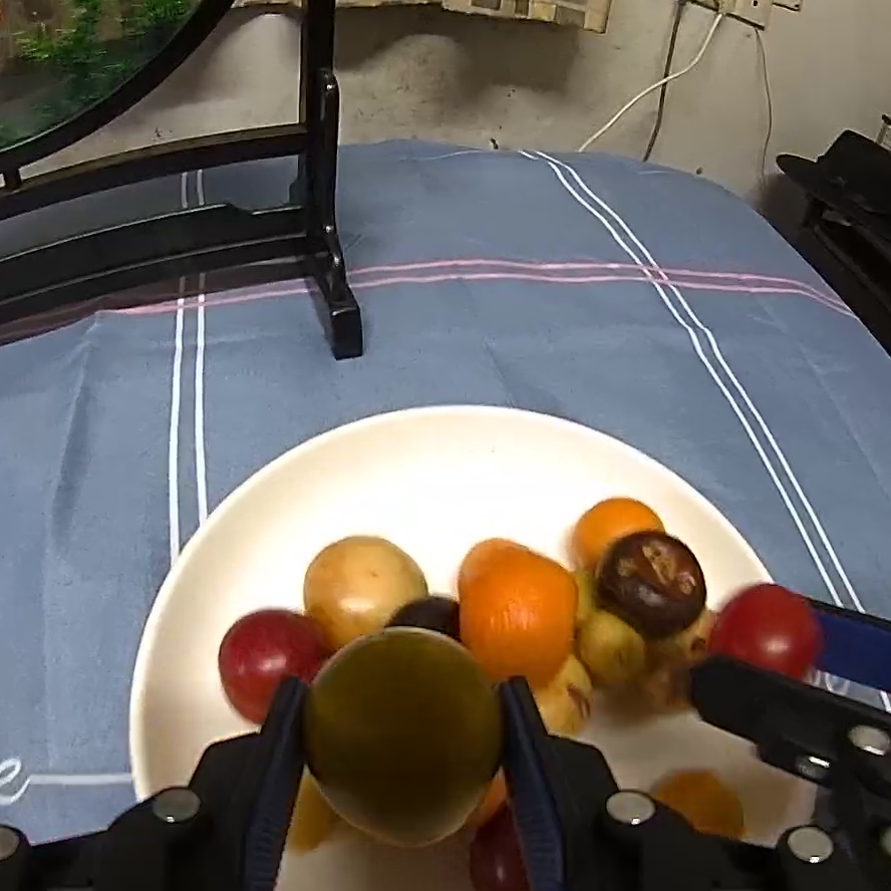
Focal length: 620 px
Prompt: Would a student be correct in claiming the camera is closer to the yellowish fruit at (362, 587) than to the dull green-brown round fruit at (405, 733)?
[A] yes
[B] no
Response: [B] no

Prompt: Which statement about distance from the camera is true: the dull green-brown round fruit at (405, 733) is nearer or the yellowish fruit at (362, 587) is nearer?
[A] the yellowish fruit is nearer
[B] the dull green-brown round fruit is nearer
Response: [B] the dull green-brown round fruit is nearer

